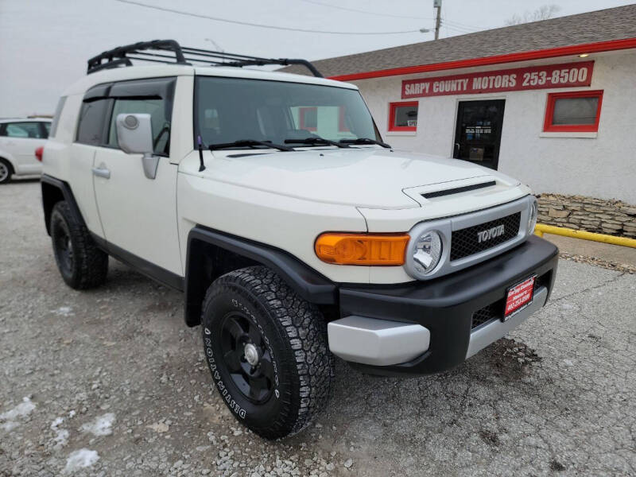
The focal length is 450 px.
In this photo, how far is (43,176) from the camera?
4.62 m

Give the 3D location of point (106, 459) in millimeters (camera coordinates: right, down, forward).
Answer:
(-1053, 1100, 2254)

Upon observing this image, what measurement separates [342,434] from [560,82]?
28.6 ft

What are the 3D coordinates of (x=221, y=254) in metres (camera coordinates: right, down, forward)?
(-0.58, 0.10, 2.72)

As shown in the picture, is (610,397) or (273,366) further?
(610,397)

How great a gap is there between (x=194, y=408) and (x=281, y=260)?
121 cm

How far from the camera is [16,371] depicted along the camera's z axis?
3018mm

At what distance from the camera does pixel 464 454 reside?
230cm

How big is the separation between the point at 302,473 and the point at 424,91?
33.5 ft

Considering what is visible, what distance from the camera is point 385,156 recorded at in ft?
9.48

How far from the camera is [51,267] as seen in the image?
5.21m

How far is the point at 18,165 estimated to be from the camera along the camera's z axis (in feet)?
41.3

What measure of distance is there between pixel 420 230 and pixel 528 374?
174 cm

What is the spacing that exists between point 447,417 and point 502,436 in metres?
0.30

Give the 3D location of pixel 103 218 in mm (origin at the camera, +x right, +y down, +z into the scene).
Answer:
(-1718, -163, 3623)

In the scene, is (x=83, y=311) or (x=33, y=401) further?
(x=83, y=311)

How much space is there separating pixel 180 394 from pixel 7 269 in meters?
3.66

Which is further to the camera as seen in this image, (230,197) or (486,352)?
(486,352)

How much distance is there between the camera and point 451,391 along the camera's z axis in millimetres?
2840

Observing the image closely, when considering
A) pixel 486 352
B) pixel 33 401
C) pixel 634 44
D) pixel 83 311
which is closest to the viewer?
pixel 33 401

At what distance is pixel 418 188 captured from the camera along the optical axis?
2.16 m

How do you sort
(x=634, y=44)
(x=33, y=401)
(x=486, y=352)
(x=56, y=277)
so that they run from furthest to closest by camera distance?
(x=634, y=44) > (x=56, y=277) > (x=486, y=352) > (x=33, y=401)

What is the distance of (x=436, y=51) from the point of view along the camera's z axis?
467 inches
